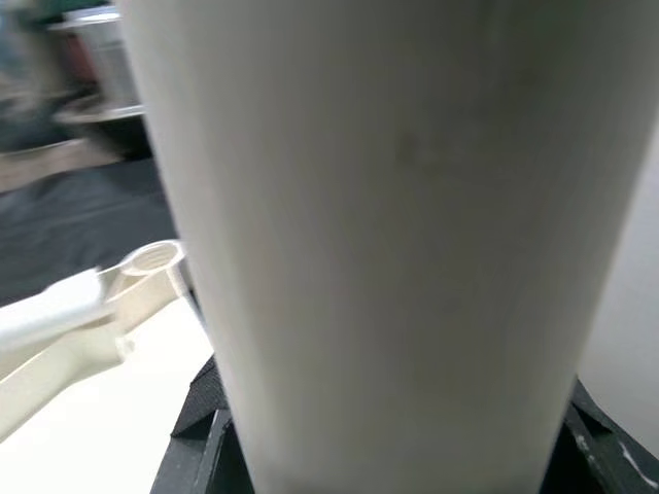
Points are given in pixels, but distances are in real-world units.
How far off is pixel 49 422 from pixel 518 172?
288 millimetres

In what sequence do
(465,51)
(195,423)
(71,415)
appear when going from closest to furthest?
1. (465,51)
2. (195,423)
3. (71,415)

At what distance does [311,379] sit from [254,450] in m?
0.02

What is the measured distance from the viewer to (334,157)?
0.04 meters

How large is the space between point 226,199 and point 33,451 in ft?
0.84

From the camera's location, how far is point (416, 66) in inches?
1.63

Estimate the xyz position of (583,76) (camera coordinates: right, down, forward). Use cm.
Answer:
(2.5, -1.7, 4.2)

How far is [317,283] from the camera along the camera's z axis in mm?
52

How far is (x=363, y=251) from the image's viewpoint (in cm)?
4.9

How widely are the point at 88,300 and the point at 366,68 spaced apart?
295 millimetres

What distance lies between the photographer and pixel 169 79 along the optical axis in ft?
0.15

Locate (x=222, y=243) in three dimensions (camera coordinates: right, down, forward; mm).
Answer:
(-14, 0, 54)

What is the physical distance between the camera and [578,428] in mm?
64

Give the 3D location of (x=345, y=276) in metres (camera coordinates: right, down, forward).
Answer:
(0.002, 0.004, 0.051)

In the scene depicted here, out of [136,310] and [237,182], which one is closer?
[237,182]

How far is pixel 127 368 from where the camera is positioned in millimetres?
267

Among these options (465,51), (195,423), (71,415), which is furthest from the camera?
(71,415)

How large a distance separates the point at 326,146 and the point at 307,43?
10 millimetres

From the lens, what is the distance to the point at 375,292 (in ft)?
0.17

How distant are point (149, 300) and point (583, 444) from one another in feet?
1.00

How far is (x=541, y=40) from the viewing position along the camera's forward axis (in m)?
0.04

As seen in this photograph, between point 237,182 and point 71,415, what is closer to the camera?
point 237,182

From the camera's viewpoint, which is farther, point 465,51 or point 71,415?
point 71,415
